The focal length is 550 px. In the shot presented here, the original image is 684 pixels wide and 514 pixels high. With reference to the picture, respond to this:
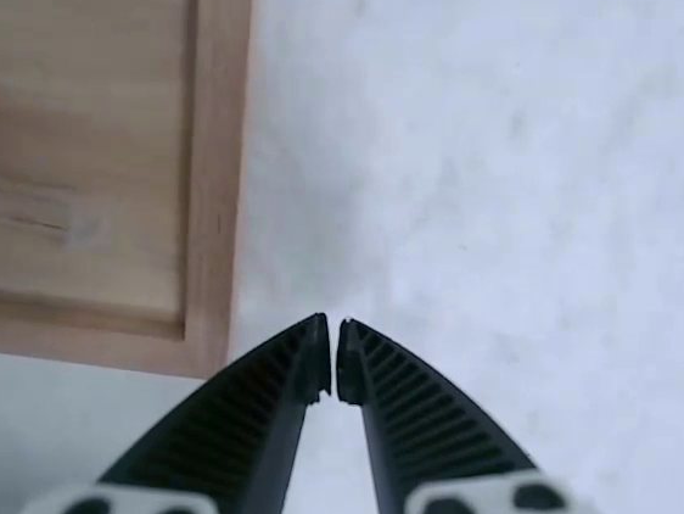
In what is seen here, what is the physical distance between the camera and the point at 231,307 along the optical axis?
133 mm

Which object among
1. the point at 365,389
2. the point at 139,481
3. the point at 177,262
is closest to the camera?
the point at 139,481

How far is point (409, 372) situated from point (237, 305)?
0.051 metres

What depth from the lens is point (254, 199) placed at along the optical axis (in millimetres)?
125

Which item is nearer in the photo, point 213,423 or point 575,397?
point 213,423

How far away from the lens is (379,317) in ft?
0.449

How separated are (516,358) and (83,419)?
116 millimetres

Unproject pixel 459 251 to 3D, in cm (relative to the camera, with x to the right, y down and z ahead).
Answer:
(2.8, -0.1, 12.9)

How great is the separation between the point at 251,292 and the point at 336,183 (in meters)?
0.035

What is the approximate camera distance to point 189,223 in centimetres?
12.7

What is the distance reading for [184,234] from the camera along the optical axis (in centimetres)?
12.9

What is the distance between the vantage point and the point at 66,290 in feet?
0.446

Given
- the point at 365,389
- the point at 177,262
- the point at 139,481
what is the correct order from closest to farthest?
1. the point at 139,481
2. the point at 365,389
3. the point at 177,262

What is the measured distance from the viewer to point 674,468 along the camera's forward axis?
15.4 cm

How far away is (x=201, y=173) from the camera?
4.79 inches

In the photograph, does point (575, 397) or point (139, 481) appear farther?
point (575, 397)

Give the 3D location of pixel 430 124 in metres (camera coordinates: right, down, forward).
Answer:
(0.019, -0.028, 0.118)

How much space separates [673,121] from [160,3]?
0.361ft

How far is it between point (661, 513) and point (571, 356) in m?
0.066

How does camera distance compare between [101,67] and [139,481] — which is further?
[101,67]

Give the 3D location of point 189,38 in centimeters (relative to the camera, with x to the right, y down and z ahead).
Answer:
(-3.1, -4.4, 11.3)

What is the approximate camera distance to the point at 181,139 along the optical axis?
12.1 cm

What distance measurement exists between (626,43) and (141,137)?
0.104m
